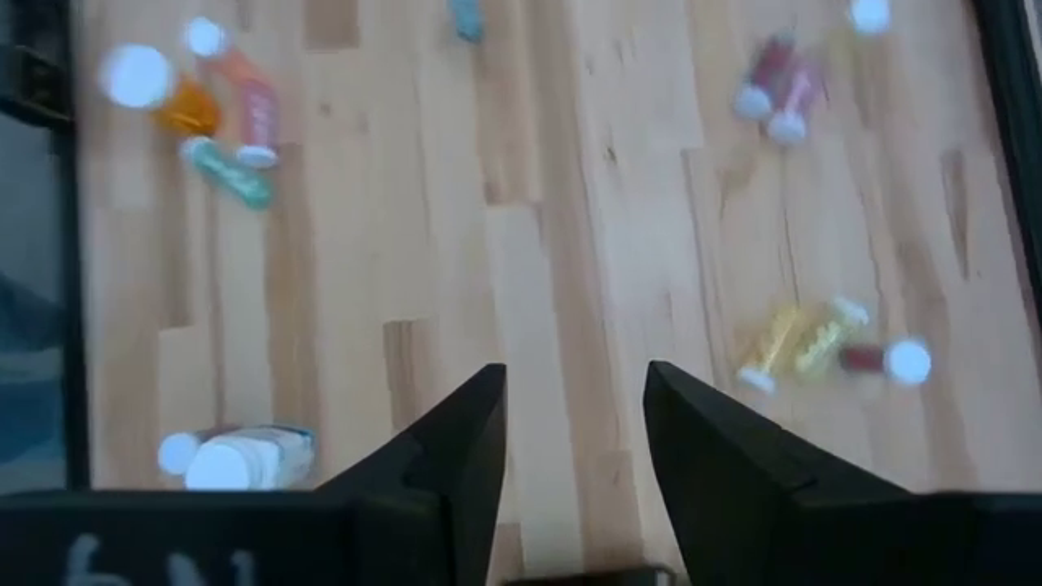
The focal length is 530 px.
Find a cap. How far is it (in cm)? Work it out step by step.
Position in the image: (135, 75)
Edge pixels: (132, 106), (142, 46)
Apparent span = sqrt((142 - 132)^2 + (106 - 46)^2) = 61 px
Physical span ≈ 4.2 cm
Distance from the camera = focal length * physical span / apparent span = 530 * 4.2 / 61 = 36.5 cm
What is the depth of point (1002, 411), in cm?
38.6
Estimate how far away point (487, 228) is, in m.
0.41
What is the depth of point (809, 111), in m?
0.41
